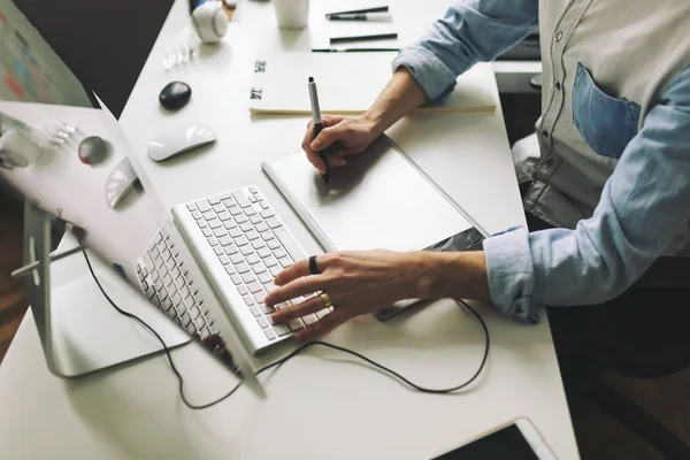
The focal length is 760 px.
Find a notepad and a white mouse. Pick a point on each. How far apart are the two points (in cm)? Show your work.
Notepad: pixel (349, 84), depth: about 122.6 cm
White mouse: pixel (179, 140), depth: about 111.6 cm
Gap in the image plane: about 26.9 cm
Depth gap = 122.6 - 111.6 = 11.0 cm
Distance = sqrt(gap in the image plane^2 + depth gap^2) = sqrt(26.9^2 + 11.0^2) = 29.1 cm
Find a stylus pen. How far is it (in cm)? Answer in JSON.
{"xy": [317, 125], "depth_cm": 107.5}
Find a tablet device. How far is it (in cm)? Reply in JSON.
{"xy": [375, 205], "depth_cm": 102.1}
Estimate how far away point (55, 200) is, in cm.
75.1
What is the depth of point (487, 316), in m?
0.911
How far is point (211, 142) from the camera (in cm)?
113.1
